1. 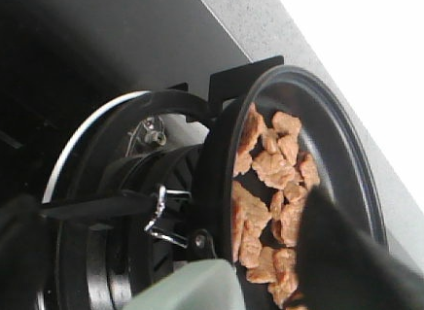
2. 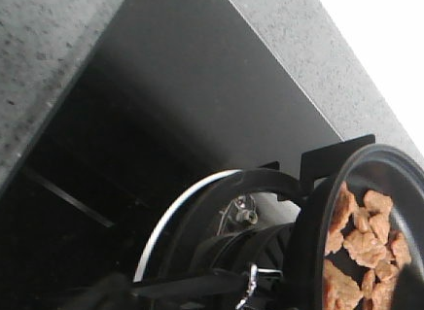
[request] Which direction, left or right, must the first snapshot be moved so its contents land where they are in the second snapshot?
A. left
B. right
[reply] B.
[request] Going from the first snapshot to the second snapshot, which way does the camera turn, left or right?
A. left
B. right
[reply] A.
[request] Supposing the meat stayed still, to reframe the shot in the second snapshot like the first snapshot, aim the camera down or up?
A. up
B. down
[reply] B.
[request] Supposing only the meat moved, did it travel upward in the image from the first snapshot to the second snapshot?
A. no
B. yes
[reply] A.
